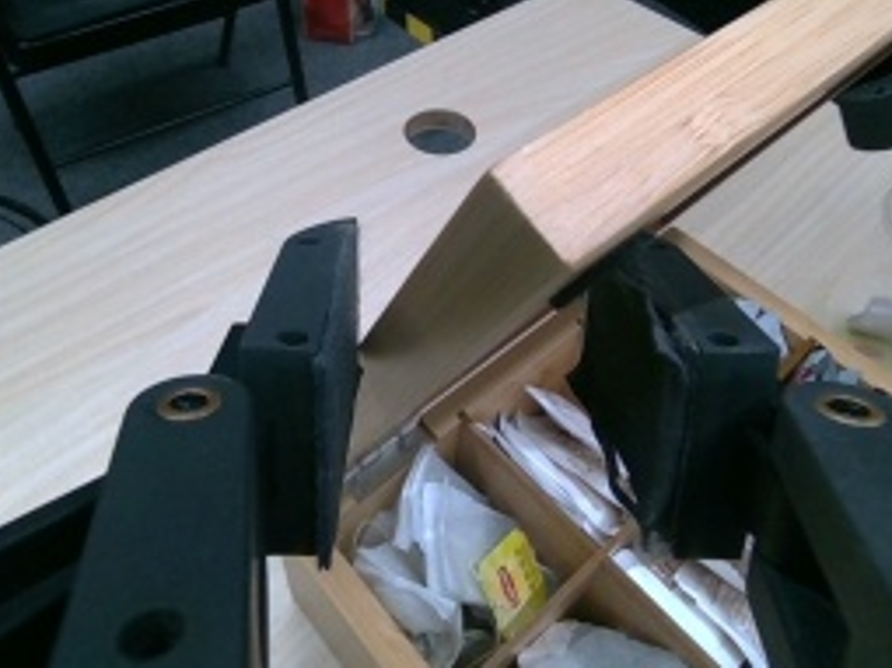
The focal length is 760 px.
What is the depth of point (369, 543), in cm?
26.4
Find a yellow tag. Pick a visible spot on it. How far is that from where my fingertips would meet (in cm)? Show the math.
Where the fingertips would meet: at (477, 298), depth ≈ 11.4 cm
Yellow tag: at (512, 585), depth ≈ 26.3 cm
Forward = object depth − fingertip depth = 26.3 − 11.4 = 14.9 cm
Right of the fingertips ≈ 2.5 cm
Down from the fingertips ≈ 11.0 cm
Total distance = √(forward² + right² + down²) = √(14.9² + 2.5² + 11.0²) = 18.7 cm
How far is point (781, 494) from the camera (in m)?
0.070
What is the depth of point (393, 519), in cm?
27.5
